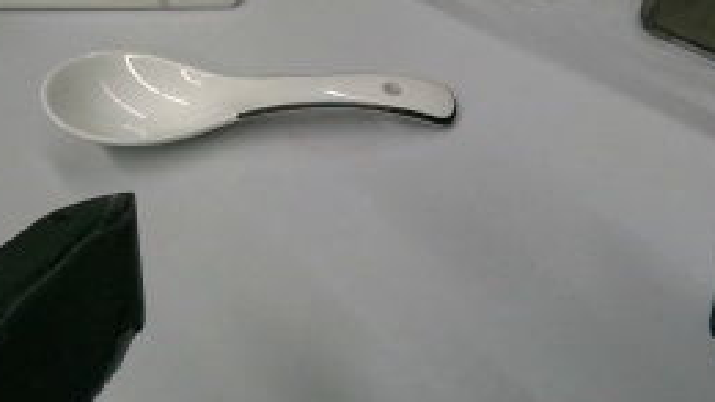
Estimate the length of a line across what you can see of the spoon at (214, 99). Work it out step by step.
Real span ≈ 13.2 cm
Opposite edges: (42, 99), (452, 99)
Span in the image = 452 - 42 = 410 px
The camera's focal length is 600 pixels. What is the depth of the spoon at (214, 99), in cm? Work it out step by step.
Depth = focal length * real span / span in the image = 600 * 13.2 / 410 = 19.3 cm
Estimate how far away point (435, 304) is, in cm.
14.9
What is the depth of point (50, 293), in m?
0.06
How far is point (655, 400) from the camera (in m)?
0.13
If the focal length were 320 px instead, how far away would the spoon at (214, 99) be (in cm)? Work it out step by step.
Depth = focal length * real span / span in the image = 320 * 13.2 / 410 = 10.3 cm
